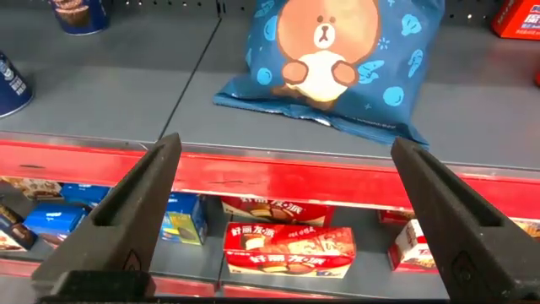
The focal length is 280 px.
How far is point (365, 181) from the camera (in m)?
0.255
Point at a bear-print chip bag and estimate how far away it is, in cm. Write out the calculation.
Pixel: (336, 51)
Opposite edges: (246, 50), (425, 73)
Apparent span = sqrt((425 - 246)^2 + (73 - 50)^2) = 180 px
Real span ≈ 17.0 cm
Distance from the camera = focal length * real span / apparent span = 280 * 17.0 / 180 = 26.4 cm
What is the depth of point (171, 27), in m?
0.427
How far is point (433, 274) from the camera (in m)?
0.578
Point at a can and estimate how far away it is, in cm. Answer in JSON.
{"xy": [81, 13], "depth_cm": 39.5}
